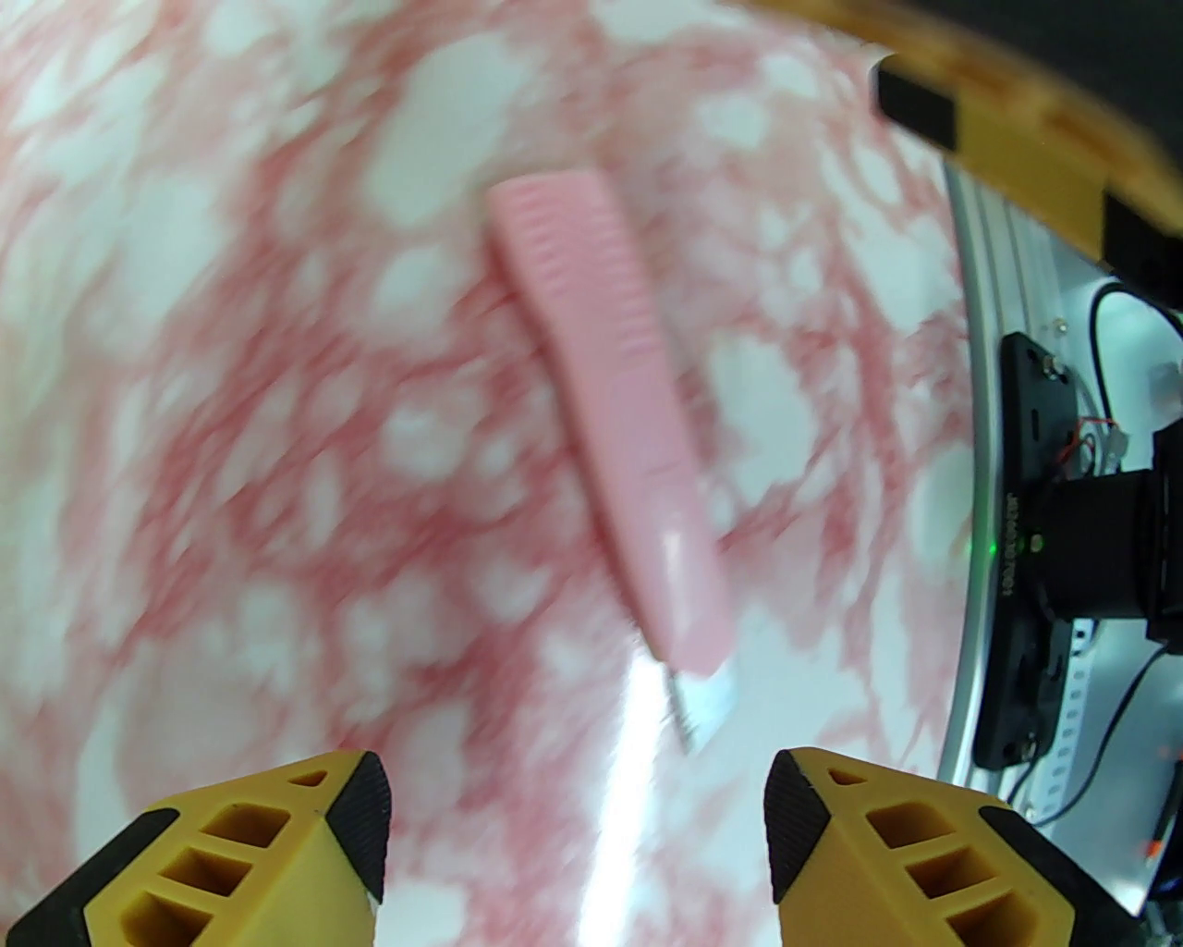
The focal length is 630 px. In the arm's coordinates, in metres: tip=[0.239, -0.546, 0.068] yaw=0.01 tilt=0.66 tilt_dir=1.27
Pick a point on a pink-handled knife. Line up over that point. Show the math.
Pink-handled knife: at (560, 228)
Spot straight below the gripper: (487, 695)
Gap right in the picture ≈ 0.017 m
Gap up in the picture ≈ 0.124 m
Picture right, in the arm's axes = (cos(yaw), sin(yaw)) = (cos(0.01), sin(0.01)) = (1.000, 0.010)
Picture up, in the arm's axes = (-sin(yaw), cos(yaw)) = (-0.010, 1.000)
Move = gap right * picture right + gap up * picture up = 0.017 * (1.000, 0.010) + 0.124 * (-0.010, 1.000) = (0.016, 0.124) m
New position = tip + move = (0.239, -0.546) + (0.016, 0.124) = (0.255, -0.422) m
Distance to move = sqrt(0.016^2 + 0.124^2) = 0.125 m
Lined up to begin with (within 0.02 m)? 0.125 >= 0.02, so no
